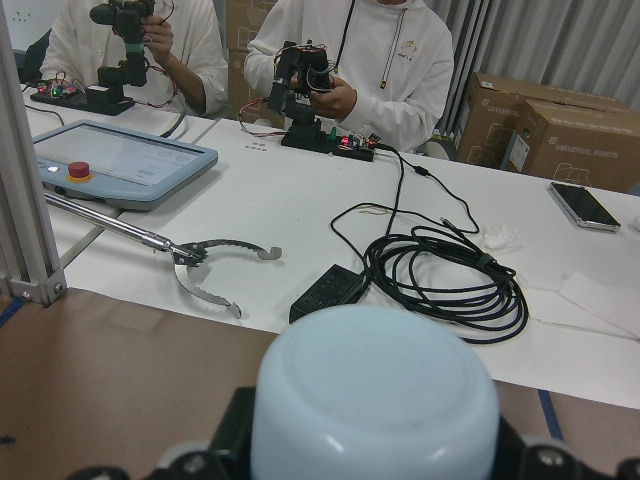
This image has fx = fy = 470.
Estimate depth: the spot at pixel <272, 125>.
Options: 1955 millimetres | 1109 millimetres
1109 millimetres
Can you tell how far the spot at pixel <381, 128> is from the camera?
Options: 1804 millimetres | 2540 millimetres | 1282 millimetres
1282 millimetres
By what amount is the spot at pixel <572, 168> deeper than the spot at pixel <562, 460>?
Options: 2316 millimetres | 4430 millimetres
2316 millimetres
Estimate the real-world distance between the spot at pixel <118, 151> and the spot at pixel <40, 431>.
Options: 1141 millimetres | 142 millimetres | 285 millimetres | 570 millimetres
570 millimetres
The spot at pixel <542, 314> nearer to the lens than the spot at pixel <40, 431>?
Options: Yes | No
No
